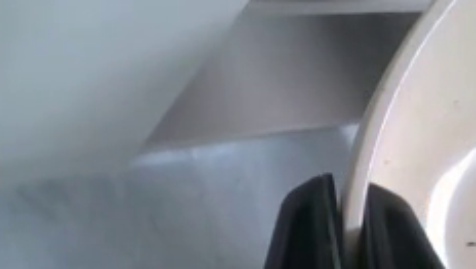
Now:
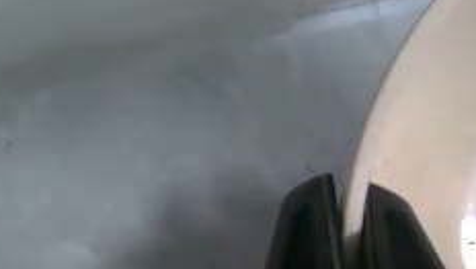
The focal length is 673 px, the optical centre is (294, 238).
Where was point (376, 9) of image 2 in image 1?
[190, 154]
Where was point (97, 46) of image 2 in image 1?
out of view
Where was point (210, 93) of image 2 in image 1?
[40, 214]
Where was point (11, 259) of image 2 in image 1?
out of view
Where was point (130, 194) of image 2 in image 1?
out of view
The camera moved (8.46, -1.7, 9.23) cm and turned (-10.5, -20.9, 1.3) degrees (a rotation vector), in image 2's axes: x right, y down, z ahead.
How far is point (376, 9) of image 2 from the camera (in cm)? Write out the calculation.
Same point in image 1: (190, 154)
Lens distortion: small
With the camera's turn undone = (190, 154) rotated by (10.5, 20.9, -1.3) degrees = (437, 21)
Parallax in x = 437 − 376 = 61 px
Pixels from centre = 437 − 294 = 143 px
Depth = (focal length × move right − pixels from centre × move ahead) / parallax = (673 × 8.46 − 143 × 9.23) / 61 = (5693.58 − 1319.89) / 61 = 4373.69 / 61 = 71.7 cm
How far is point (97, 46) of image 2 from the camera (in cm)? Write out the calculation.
Same point in image 1: out of view, so can't triangulate
Depth ≈ 50.0 cm
